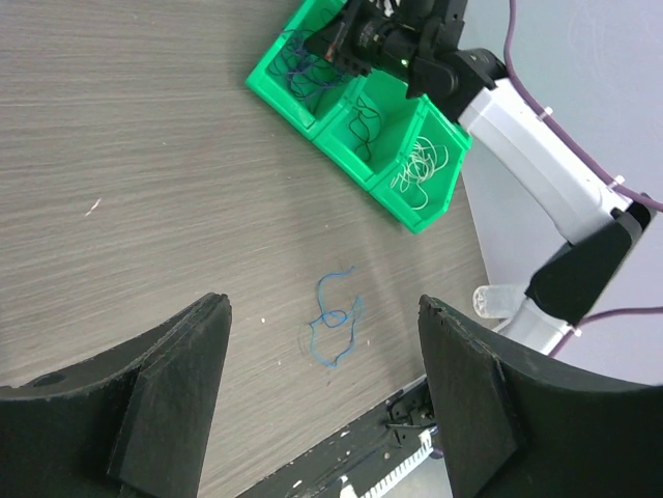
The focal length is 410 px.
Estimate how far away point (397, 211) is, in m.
0.662
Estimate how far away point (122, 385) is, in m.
0.071
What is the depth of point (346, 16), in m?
0.501
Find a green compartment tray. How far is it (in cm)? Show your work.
Pixel: (363, 121)
Opposite edges: (283, 31), (455, 184)
Apparent size = √((455 − 283)² + (184 − 31)²) = 230 px
True size ≈ 36.2 cm
Depth = focal length × true size / apparent size = 410 × 36.2 / 230 = 64.5 cm
